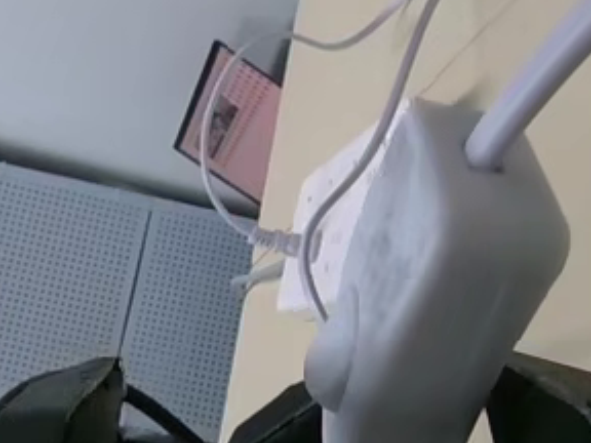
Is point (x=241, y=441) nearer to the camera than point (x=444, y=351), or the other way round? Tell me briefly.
Point (x=444, y=351).
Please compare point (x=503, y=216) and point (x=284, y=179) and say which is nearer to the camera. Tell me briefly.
That's point (x=503, y=216).
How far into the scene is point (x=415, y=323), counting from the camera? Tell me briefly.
Estimated at 3.0 inches.
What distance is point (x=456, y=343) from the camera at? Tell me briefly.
The depth is 3.0 inches.
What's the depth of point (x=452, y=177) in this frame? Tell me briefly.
About 3.0 inches.
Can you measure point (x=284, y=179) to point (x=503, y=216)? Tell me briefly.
I get 23.6 inches.
